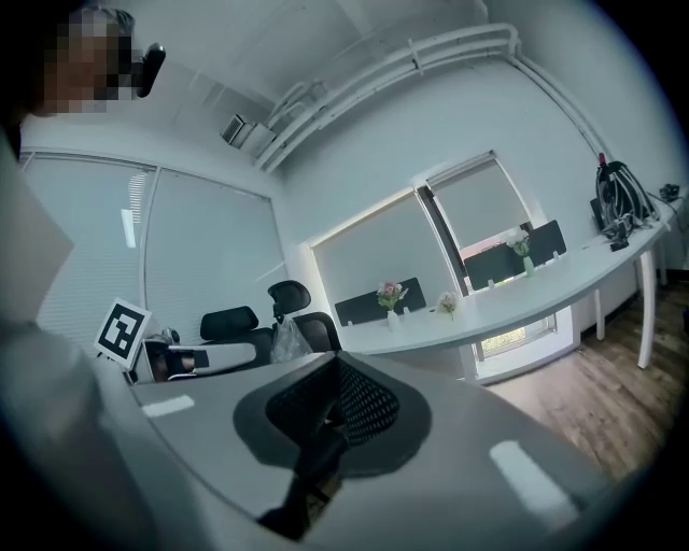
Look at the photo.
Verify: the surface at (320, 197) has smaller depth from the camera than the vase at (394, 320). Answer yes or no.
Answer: No
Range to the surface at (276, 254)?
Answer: 151 cm
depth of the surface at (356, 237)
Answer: 158 cm
